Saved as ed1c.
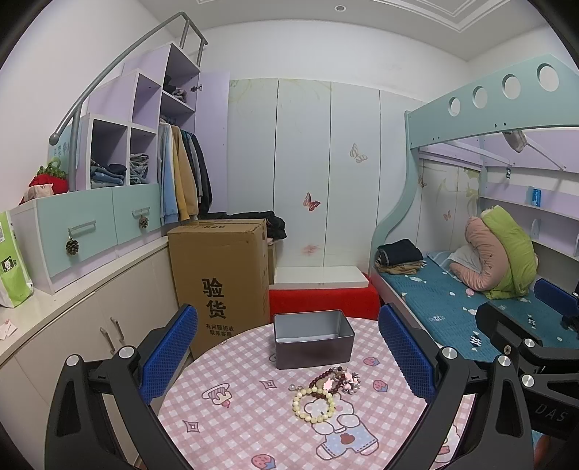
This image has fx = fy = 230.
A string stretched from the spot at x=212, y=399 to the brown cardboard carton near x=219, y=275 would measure 75.4 cm.
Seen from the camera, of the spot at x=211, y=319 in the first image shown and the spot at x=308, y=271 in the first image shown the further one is the spot at x=308, y=271 in the first image shown.
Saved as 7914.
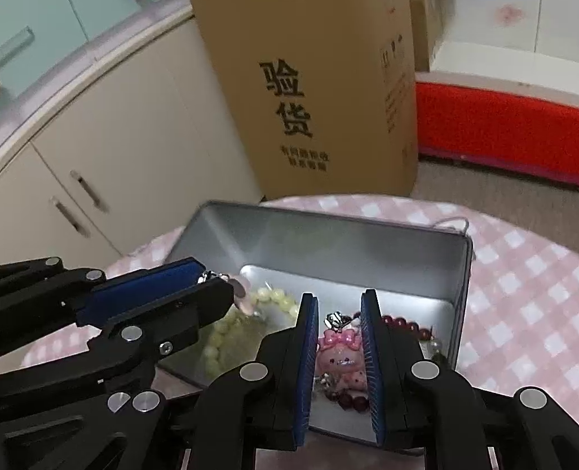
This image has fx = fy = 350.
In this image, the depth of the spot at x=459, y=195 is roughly 111.1 cm.
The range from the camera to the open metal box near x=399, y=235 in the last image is 15.5 cm.
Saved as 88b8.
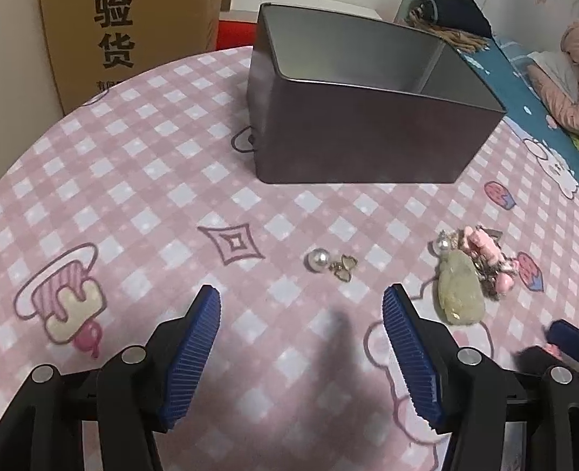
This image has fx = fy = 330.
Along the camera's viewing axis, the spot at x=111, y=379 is 6.8 cm out.
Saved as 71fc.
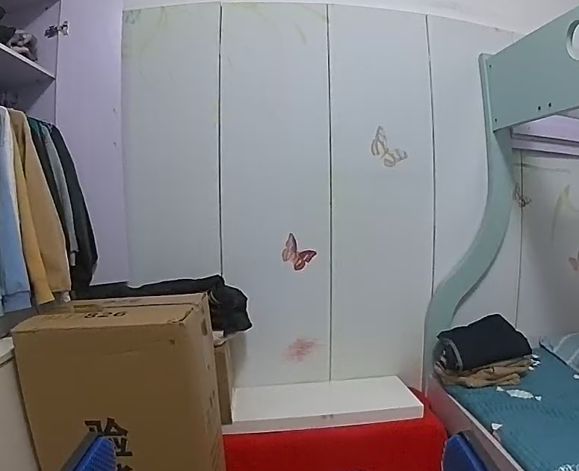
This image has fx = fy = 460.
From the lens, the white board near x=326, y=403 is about 152.6 cm away.
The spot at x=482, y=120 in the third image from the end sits 94.7 cm from the camera.
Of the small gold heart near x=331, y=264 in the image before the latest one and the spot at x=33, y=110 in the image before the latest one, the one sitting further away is the spot at x=33, y=110 in the image before the latest one.
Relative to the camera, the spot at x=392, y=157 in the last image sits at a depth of 172.4 cm.
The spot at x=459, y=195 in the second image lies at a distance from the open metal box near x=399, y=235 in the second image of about 110.7 cm.
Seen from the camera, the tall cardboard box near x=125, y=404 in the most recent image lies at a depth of 94.5 cm.
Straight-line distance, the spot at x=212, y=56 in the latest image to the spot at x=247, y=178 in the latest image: 49.8 cm.
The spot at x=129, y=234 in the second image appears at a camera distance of 80.5 cm.
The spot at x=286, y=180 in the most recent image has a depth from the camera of 170.2 cm.
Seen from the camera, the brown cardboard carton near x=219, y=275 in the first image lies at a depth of 100.8 cm.
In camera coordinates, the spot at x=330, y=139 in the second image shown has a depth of 86.4 cm.
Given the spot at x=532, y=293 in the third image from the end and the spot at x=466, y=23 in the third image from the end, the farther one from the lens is the spot at x=466, y=23 in the third image from the end.
